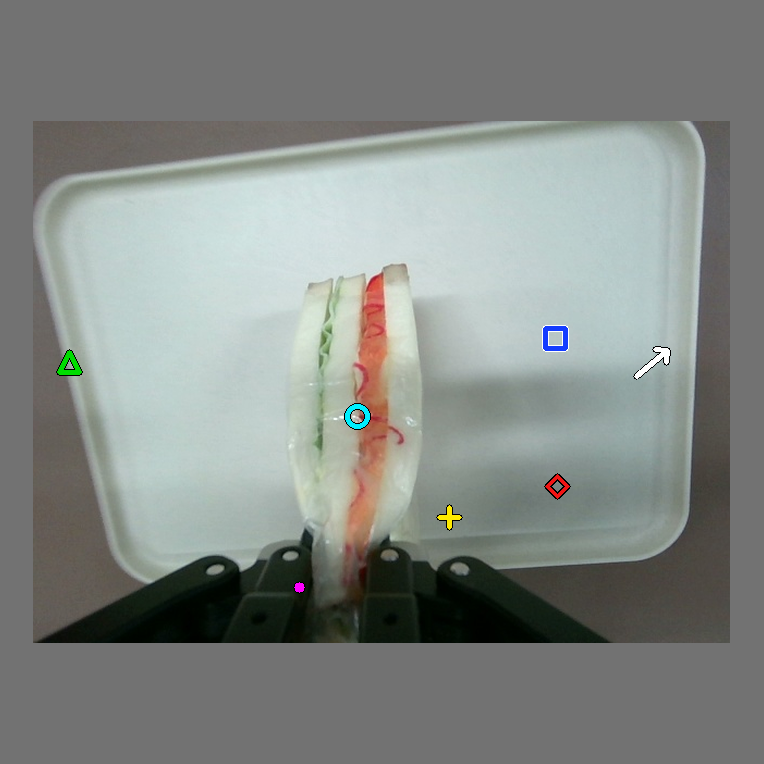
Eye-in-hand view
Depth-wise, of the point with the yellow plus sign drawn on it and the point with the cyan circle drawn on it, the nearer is the point with the cyan circle drawn on it.
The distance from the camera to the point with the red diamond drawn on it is eleven inches.
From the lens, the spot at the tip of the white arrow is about ten inches away.
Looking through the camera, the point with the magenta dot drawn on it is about four inches away.
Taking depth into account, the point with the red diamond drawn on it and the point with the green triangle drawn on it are thirteen inches apart.
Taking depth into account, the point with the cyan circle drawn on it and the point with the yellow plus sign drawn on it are seven inches apart.
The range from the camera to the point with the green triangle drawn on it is eleven inches.
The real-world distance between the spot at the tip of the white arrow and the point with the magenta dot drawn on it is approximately ten inches.
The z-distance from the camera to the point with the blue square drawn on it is ten inches.
